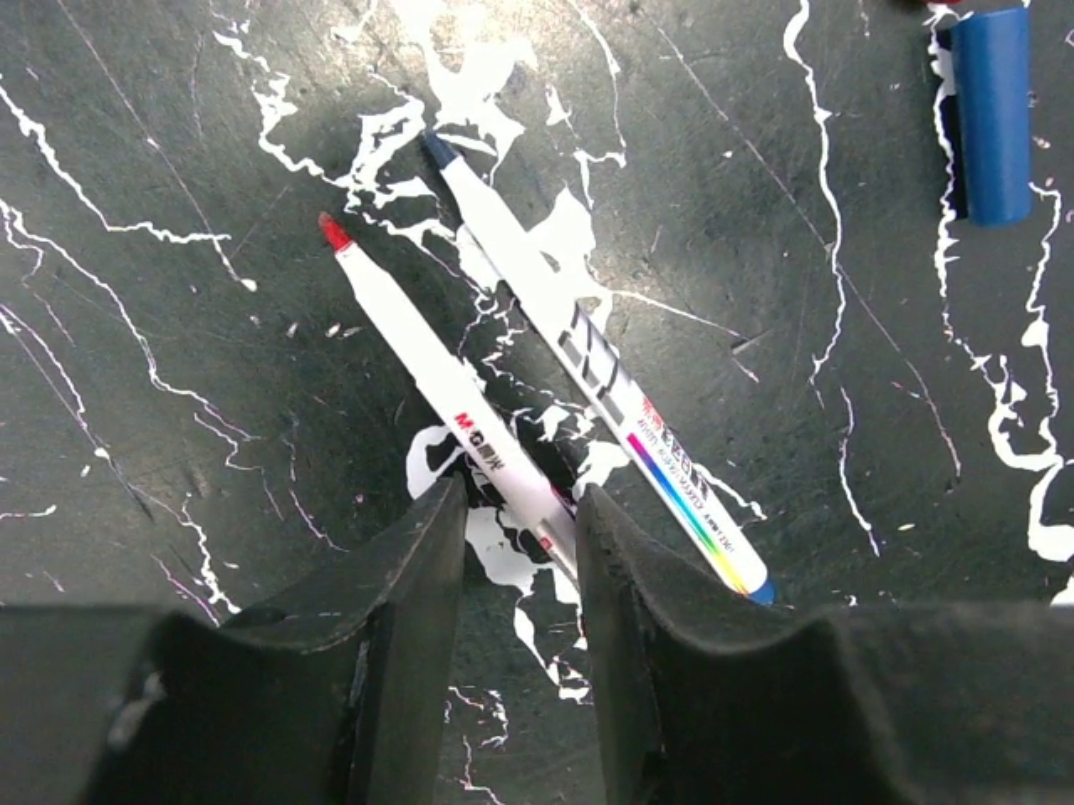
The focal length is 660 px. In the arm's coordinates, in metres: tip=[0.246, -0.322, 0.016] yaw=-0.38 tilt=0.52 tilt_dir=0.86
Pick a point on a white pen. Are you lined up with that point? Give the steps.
White pen: pixel (588, 356)
Spot straight below the gripper: (517, 490)
Error right in the image ~ 0.014 m
Error up in the image ~ 0.033 m
Image right, in the arm's axes = (cos(yaw), sin(yaw)) = (cos(-0.38), sin(-0.38)) = (0.929, -0.371)
Image up, in the arm's axes = (-sin(yaw), cos(yaw)) = (0.371, 0.929)
Move = error right * image right + error up * image up = 0.014 * (0.929, -0.371) + 0.033 * (0.371, 0.929) = (0.025, 0.025) m
Target = tip + move = (0.246, -0.322) + (0.025, 0.025) = (0.271, -0.297) m
Length of the move = sqrt(0.025**2 + 0.025**2) = 0.035 m
Lined up (within 0.02 m)? 0.035 >= 0.02, so no
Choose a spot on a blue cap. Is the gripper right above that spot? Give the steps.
Blue cap: pixel (990, 42)
Spot straight below the gripper: (517, 490)
Error right in the image ~ 0.090 m
Error up in the image ~ 0.091 m
Image right, in the arm's axes = (cos(yaw), sin(yaw)) = (cos(-0.38), sin(-0.38)) = (0.929, -0.371)
Image up, in the arm's axes = (-sin(yaw), cos(yaw)) = (0.371, 0.929)
Move = error right * image right + error up * image up = 0.090 * (0.929, -0.371) + 0.091 * (0.371, 0.929) = (0.117, 0.051) m
Target = tip + move = (0.246, -0.322) + (0.117, 0.051) = (0.363, -0.271) m
Length of the move = sqrt(0.117**2 + 0.051**2) = 0.128 m
Lined up (within 0.02 m)? 0.128 >= 0.02, so no
